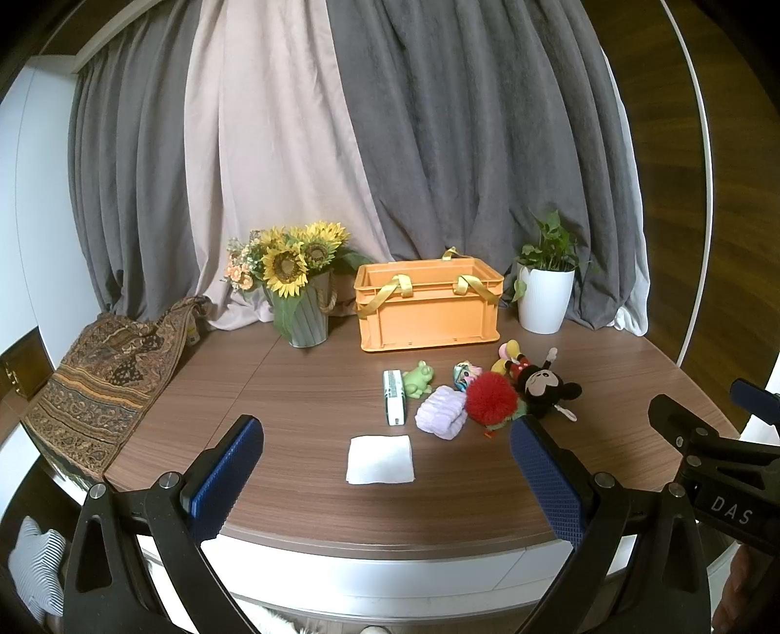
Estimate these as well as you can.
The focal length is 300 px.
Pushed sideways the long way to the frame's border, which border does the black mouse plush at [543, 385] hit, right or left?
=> left
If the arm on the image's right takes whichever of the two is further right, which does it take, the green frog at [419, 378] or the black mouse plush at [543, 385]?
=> the black mouse plush
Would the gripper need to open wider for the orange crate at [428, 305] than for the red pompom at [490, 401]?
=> yes
